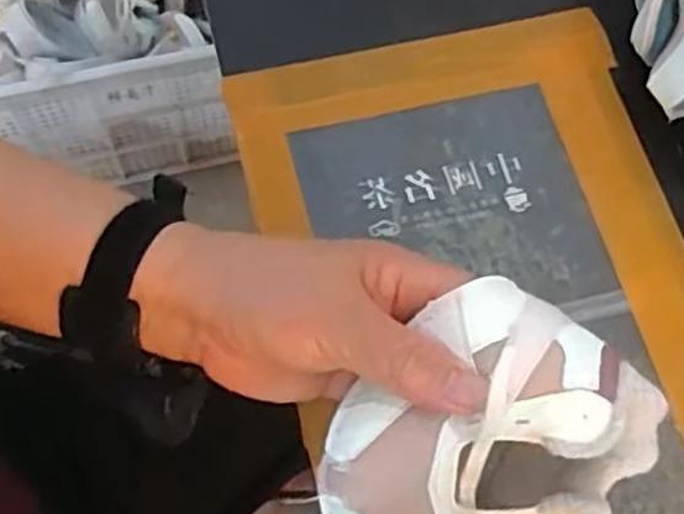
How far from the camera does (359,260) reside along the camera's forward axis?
0.31m

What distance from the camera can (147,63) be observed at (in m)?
0.91

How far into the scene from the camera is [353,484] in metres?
0.29

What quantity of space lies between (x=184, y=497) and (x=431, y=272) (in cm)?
33.0

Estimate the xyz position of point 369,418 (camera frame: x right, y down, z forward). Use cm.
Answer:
(1.0, 6.0, 30.5)

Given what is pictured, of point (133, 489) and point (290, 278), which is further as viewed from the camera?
point (133, 489)

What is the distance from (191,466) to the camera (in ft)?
1.84

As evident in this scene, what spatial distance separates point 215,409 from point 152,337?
0.762 ft

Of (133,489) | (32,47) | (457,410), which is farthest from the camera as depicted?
(32,47)

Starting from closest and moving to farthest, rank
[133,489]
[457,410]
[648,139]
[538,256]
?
1. [457,410]
2. [538,256]
3. [648,139]
4. [133,489]

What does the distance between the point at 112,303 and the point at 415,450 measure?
0.454 ft

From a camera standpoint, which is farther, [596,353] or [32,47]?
[32,47]

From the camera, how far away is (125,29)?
1.02m

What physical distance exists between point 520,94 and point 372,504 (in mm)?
239

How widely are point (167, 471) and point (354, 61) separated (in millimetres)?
313

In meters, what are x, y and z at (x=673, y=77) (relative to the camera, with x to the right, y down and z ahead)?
(0.168, -0.091, 0.393)

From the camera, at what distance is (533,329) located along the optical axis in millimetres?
300

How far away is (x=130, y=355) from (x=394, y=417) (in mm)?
125

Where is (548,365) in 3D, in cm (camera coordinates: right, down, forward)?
(7.5, 3.8, 29.4)

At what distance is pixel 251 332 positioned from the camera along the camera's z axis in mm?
310

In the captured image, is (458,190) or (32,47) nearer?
(458,190)

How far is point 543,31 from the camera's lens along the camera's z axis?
445mm

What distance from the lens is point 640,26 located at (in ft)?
1.38
